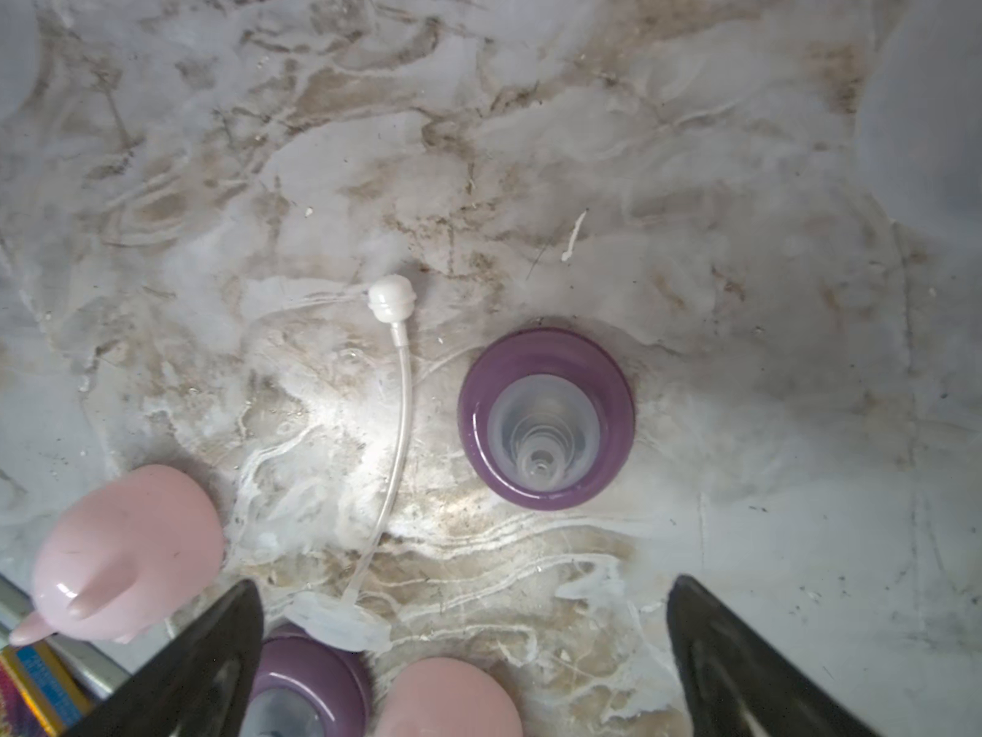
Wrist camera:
**Does the hand have to go higher or lower in its camera image to point at the thin white-tipped tube?**
up

**How far sideways must you move the gripper to be aligned with the thin white-tipped tube in millimeters?**
left: 29 millimeters

**How far forward of the tool tip is the thin white-tipped tube, along the tool axis in millimeters?**
97 millimeters

